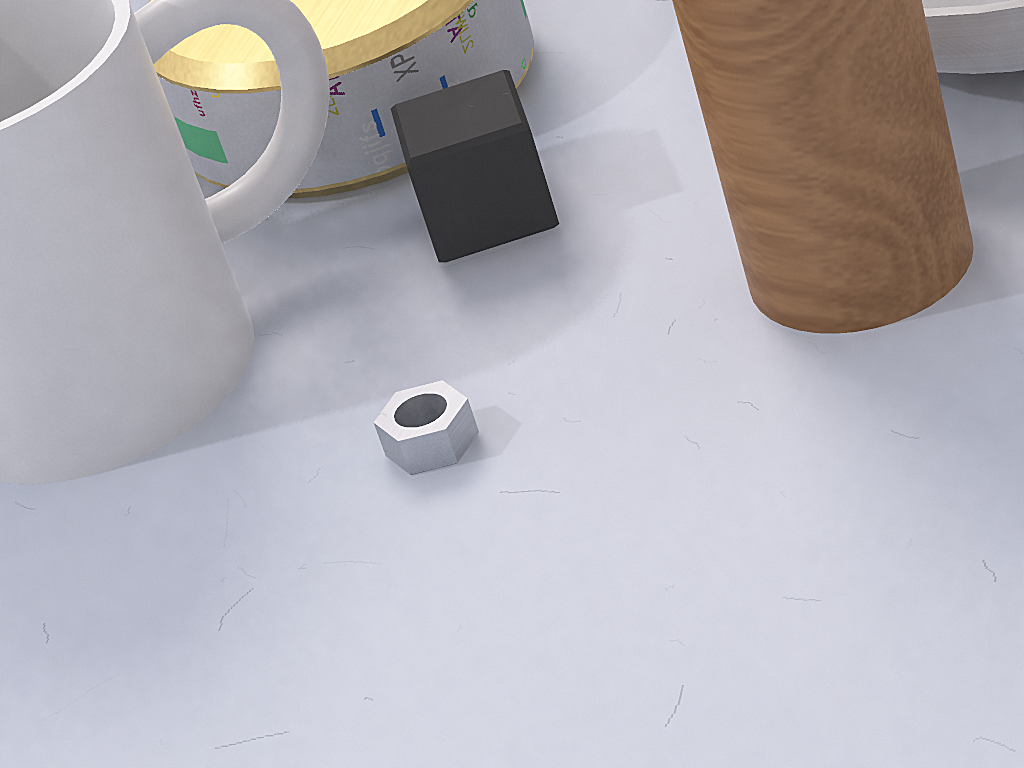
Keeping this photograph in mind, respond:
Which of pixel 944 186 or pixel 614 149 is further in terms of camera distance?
pixel 614 149

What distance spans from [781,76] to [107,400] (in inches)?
5.85

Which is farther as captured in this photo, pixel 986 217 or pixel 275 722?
pixel 986 217

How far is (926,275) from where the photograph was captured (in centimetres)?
57.0

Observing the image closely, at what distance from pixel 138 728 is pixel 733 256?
0.155 m

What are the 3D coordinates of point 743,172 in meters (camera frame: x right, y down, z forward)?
(0.043, -0.039, 0.561)

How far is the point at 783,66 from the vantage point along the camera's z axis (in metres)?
0.540

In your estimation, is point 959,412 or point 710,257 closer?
point 959,412

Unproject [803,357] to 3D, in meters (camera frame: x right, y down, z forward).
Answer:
(0.055, -0.005, 0.571)

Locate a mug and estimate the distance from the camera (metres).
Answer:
(125, 228), 0.581 metres

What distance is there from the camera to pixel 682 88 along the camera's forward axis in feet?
2.170

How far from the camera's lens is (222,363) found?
0.609m

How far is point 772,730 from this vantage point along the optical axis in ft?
1.612

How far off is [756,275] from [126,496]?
12.9 cm

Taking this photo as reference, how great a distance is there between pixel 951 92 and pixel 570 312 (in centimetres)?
9.6

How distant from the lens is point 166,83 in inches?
26.08

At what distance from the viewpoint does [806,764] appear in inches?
19.02

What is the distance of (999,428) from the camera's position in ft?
1.766
